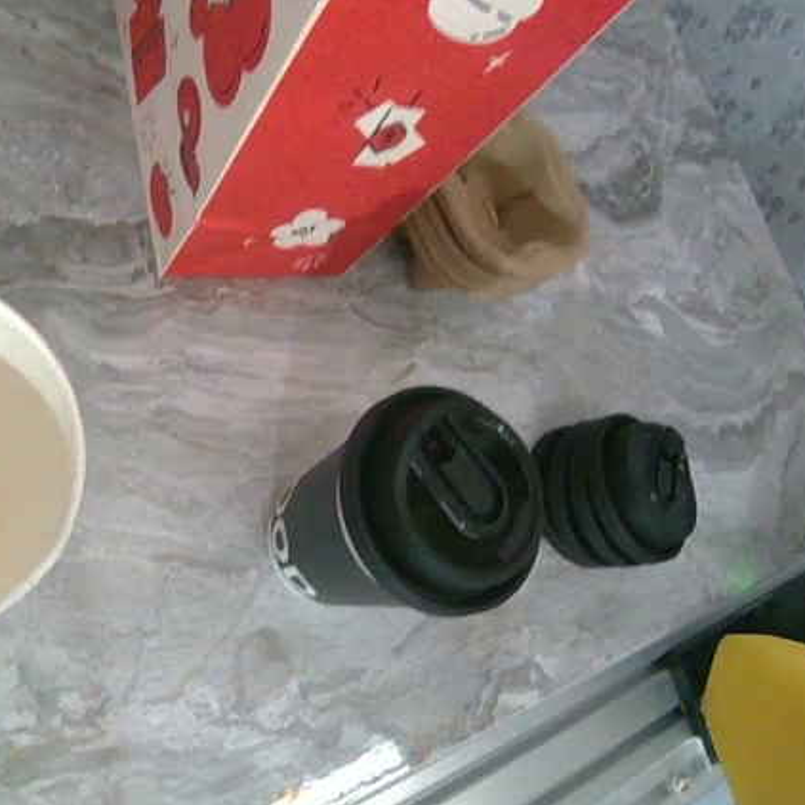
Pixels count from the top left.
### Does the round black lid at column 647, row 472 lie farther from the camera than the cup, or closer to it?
Farther.

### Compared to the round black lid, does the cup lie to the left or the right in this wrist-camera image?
Left.

